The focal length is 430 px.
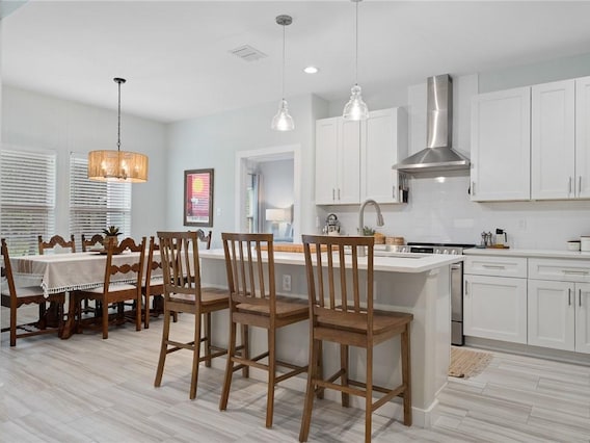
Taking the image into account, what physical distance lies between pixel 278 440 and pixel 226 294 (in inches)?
43.2

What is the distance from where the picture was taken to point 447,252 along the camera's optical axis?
417 centimetres

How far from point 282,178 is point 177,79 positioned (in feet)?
14.3

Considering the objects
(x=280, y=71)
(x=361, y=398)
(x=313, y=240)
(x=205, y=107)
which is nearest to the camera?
(x=313, y=240)

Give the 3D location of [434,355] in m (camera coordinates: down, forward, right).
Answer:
(0.80, 2.56, 0.84)

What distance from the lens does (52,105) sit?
19.0ft

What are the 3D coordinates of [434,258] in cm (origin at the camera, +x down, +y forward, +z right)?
(24, 275, 90)

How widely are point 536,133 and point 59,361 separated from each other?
468cm

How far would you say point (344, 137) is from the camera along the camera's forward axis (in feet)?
17.3

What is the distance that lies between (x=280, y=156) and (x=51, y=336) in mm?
3532

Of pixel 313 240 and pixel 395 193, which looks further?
pixel 395 193

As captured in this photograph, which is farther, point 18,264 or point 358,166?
point 358,166

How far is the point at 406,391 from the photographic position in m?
2.42

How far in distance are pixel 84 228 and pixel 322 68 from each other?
4063 mm

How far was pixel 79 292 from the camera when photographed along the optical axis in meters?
4.35

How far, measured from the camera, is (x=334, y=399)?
9.14ft

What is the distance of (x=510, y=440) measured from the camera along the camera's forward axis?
2.26 meters

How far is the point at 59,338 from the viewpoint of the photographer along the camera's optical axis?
4.26m

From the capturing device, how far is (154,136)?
711 centimetres

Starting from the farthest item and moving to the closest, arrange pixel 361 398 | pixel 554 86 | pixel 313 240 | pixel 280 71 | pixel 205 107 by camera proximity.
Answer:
pixel 205 107, pixel 280 71, pixel 554 86, pixel 361 398, pixel 313 240

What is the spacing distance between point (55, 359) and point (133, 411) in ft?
4.63

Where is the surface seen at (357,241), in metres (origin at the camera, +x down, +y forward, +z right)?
(0.10, 2.11, 0.31)

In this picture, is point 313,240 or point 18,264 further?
point 18,264
